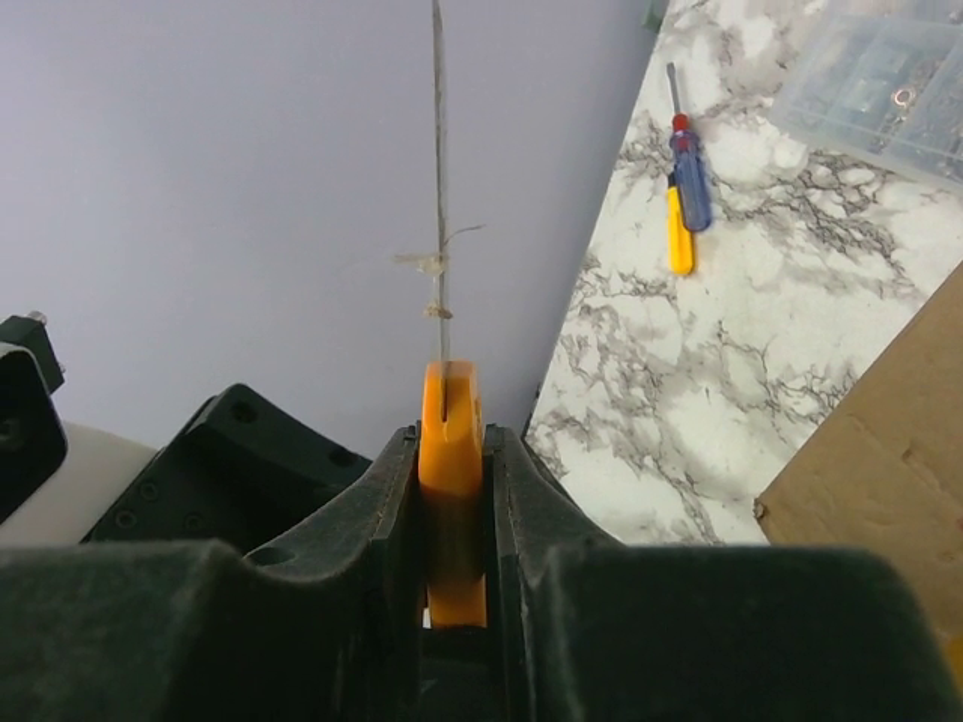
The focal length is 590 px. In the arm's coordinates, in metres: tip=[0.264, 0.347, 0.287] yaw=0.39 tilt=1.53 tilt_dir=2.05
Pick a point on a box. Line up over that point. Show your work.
Box: pixel (874, 482)
Going straight down, the gripper lands at: (828, 512)
Gap right in the picture ≈ 0.018 m
Gap up in the picture ≈ 0.004 m
Picture right, in the arm's axes = (cos(yaw), sin(yaw)) = (cos(0.39), sin(0.39)) = (0.925, 0.380)
Picture up, in the arm's axes = (-sin(yaw), cos(yaw)) = (-0.380, 0.925)
Move = gap right × picture right + gap up × picture up = 0.018 × (0.925, 0.380) + 0.004 × (-0.380, 0.925) = (0.015, 0.011) m
New position = tip + move = (0.264, 0.347) + (0.015, 0.011) = (0.279, 0.358) m
Length of the move = √(0.015² + 0.011²) = 0.019 m
Already lined up (within 0.02 m)? 0.019 < 0.02, so yes
